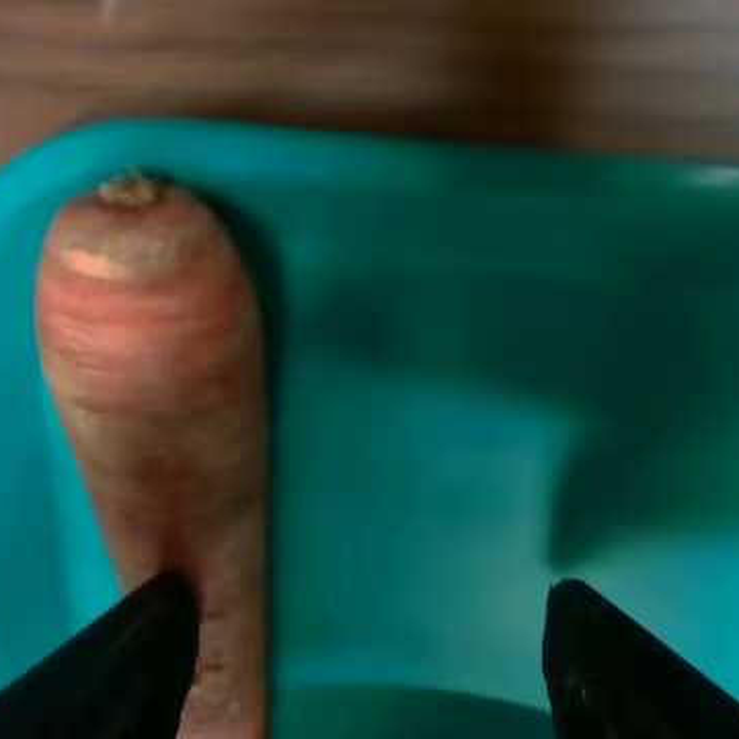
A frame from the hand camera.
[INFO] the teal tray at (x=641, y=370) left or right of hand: Right.
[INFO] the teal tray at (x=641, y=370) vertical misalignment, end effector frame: It's 33 mm up.
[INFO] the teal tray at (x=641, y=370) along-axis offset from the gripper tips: 1 centimeter.
